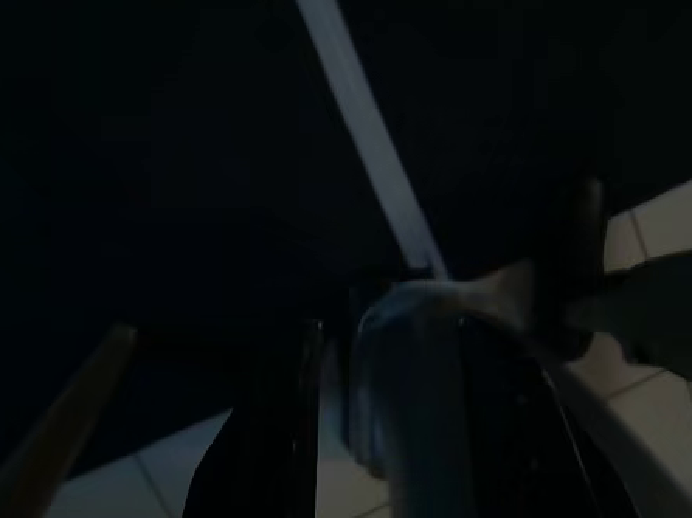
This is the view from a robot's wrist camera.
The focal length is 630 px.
What's the camera depth reading for pixel (373, 258)? Reply in plain English. -> It's about 65 cm away.
Tell me the distance from the camera to pixel (595, 261). Reply in plain English. -> Close to 64 cm.
What distance is pixel (576, 16) from the camera at? Reply in plain English. -> I'd say 65 cm.
